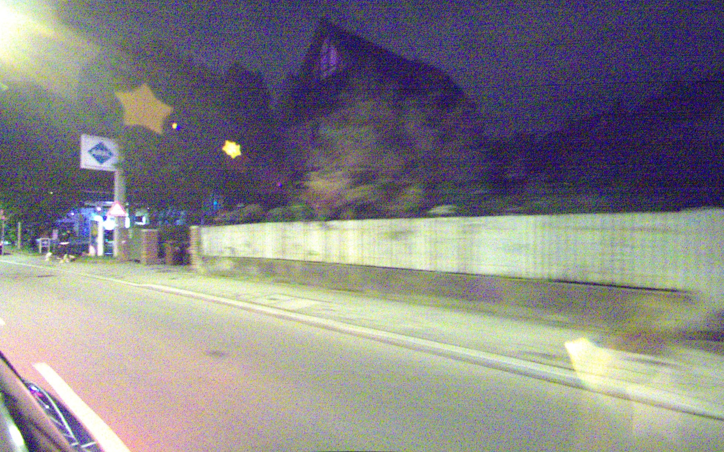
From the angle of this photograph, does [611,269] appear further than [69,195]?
No

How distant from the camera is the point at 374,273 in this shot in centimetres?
760

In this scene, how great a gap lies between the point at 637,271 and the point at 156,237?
16711mm

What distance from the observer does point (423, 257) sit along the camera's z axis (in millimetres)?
6974

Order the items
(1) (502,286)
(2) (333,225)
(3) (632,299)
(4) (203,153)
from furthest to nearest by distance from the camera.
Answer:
(4) (203,153)
(2) (333,225)
(1) (502,286)
(3) (632,299)

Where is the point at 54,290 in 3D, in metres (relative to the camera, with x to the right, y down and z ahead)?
(-8.07, 1.72, 10.04)

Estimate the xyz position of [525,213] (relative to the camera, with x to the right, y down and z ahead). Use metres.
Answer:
(3.01, -0.20, 6.69)

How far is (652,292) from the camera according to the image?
4.70 meters

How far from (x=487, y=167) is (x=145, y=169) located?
623 inches

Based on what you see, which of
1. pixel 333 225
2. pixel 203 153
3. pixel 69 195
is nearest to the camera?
pixel 333 225

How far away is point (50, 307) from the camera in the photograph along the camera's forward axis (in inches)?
300

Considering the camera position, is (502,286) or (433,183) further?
(433,183)

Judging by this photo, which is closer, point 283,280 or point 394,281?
point 394,281

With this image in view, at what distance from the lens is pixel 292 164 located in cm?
3194

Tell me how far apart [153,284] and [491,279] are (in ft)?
29.4

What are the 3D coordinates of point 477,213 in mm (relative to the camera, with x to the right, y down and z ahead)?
(2275, -197, 7044)

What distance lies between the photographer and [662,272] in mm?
4676

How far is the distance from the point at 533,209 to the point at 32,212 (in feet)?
113

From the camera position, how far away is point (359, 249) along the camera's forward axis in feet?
26.2

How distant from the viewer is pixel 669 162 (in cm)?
1139

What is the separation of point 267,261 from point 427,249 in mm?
4862

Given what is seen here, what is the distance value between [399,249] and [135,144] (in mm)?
17231

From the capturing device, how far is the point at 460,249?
6.47m
